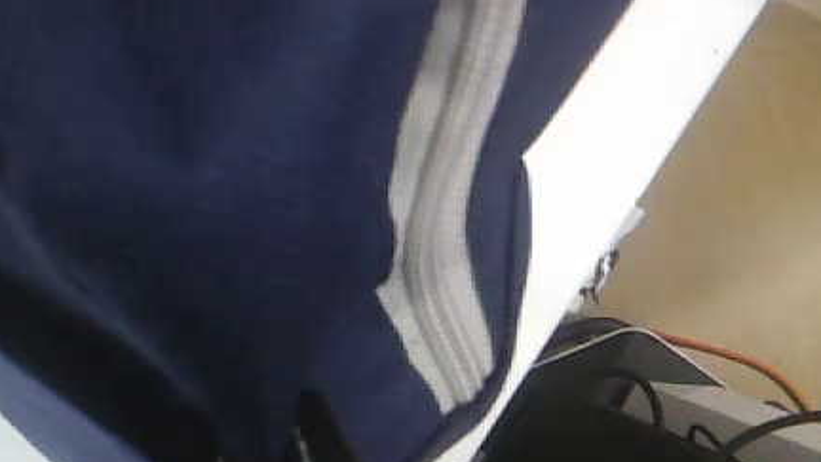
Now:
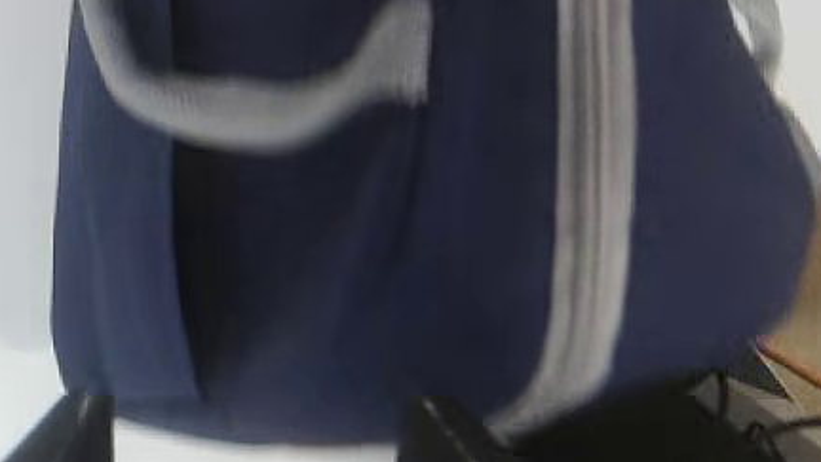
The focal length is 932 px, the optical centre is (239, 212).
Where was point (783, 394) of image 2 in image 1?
[711, 382]
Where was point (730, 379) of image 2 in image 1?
[653, 383]
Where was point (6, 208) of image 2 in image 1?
out of view
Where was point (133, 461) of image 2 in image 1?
out of view
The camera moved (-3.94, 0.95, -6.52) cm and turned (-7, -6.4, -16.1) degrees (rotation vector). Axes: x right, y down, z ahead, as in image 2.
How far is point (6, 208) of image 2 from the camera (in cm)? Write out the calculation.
Match in image 1: out of view, so can't triangulate
Estimated depth ≈ 38.6 cm
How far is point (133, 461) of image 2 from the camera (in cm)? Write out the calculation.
Match in image 1: out of view, so can't triangulate
Estimated depth ≈ 38.1 cm
